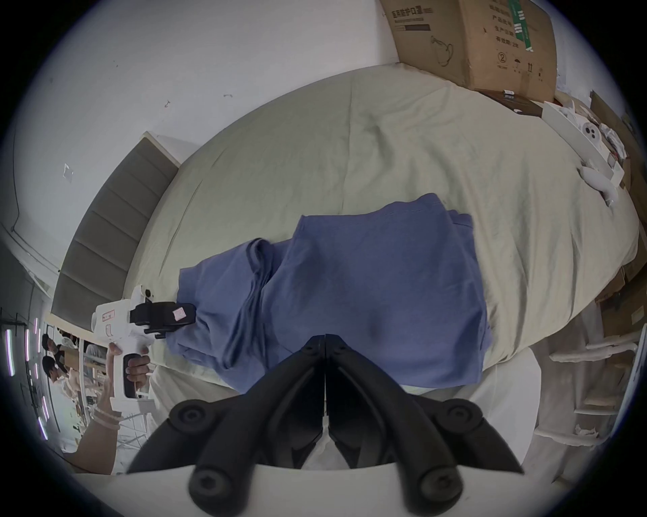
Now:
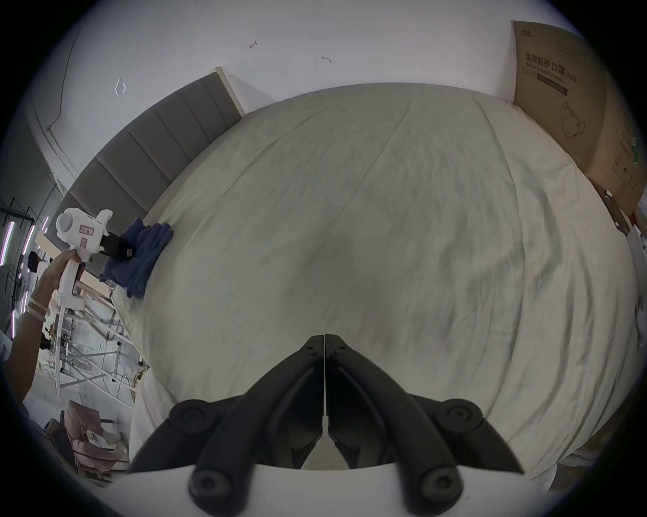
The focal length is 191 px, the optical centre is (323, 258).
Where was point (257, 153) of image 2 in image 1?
[191, 196]
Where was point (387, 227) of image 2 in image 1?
[255, 208]
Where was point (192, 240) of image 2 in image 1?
[164, 269]
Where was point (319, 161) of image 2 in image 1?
[224, 187]
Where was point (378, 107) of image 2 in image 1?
[266, 125]
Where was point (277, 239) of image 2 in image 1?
[205, 242]
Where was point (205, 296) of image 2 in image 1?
[176, 293]
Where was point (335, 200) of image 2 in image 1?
[231, 207]
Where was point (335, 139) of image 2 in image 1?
[234, 166]
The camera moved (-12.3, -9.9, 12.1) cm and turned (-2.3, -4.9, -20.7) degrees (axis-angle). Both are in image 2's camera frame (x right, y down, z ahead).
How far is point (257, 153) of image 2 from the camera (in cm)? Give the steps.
Match in image 1: (191, 196)
Lens distortion: too large to triangulate
Estimated depth ≈ 40.1 cm
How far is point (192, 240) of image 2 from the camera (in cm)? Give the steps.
Match in image 1: (164, 269)
Lens distortion: too large to triangulate
Estimated depth ≈ 29.5 cm
